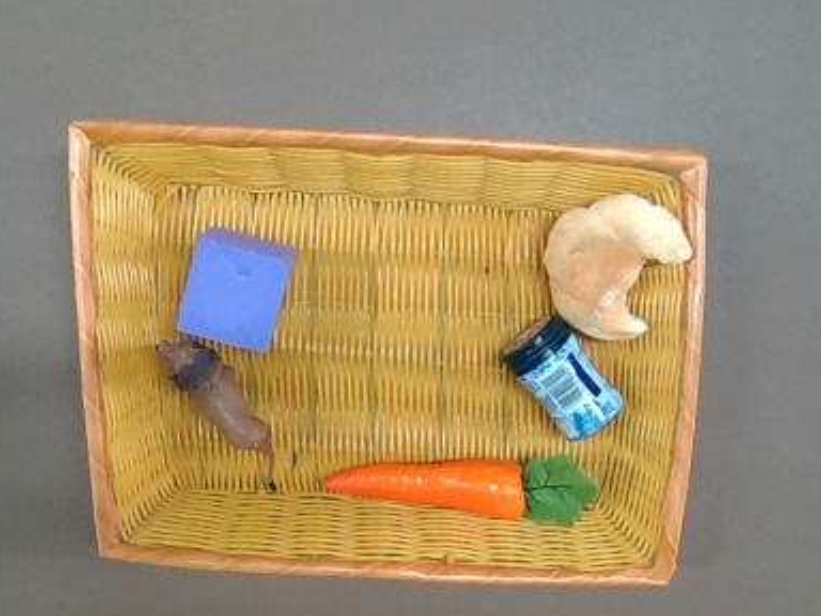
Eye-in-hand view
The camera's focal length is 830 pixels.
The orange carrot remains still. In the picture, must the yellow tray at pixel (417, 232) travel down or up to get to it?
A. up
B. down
B. down
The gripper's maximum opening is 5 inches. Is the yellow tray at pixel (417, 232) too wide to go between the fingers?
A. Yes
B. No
A. Yes
